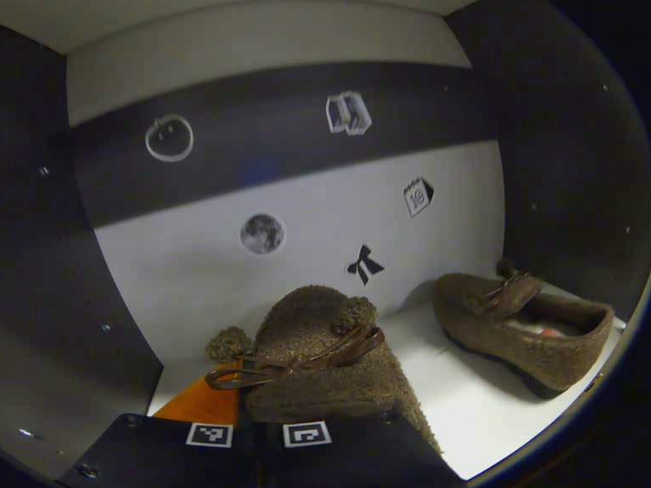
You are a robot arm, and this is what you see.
<question>Depth estimate for the spot at pixel (348, 111), please. I need it in cm. Leave out the unit.</question>
<answer>22.8</answer>
<question>How far does the camera sit from the spot at pixel (170, 268) (cm)? Leave out the unit.</question>
<answer>22.4</answer>
<question>How far off is the spot at pixel (63, 138) from whoever took this picture (cm)? Leave out the unit.</question>
<answer>14.1</answer>
<question>How far from the camera would you say the spot at pixel (137, 170) is (cm)? Leave out the unit.</question>
<answer>18.8</answer>
<question>ok so the spot at pixel (67, 367) and the spot at pixel (204, 46), which one is further away from the camera in this shot</question>
<answer>spot at pixel (204, 46)</answer>
